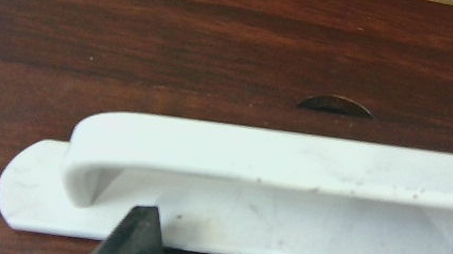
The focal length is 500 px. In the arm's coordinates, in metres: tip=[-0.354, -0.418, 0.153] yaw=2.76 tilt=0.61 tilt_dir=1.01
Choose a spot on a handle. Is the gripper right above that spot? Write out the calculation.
Handle: pixel (296, 177)
Going straight down, the gripper lands at: (307, 201)
Gap right in the picture ≈ -0.002 m
Gap up in the picture ≈ 0.030 m
Picture right, in the arm's axes = (cos(yaw), sin(yaw)) = (cos(2.76), sin(2.76)) = (-0.928, 0.372)
Picture up, in the arm's axes = (-sin(yaw), cos(yaw)) = (-0.372, -0.928)
Move = gap right × picture right + gap up × picture up = -0.002 × (-0.928, 0.372) + 0.030 × (-0.372, -0.928) = (-0.009, -0.029) m
Target = tip + move = (-0.354, -0.418) + (-0.009, -0.029) = (-0.363, -0.447) m
Distance to move = √((-0.009)² + (-0.029)²) = 0.030 m
Lined up (within 0.02 m)? 0.030 ≥ 0.02, so no
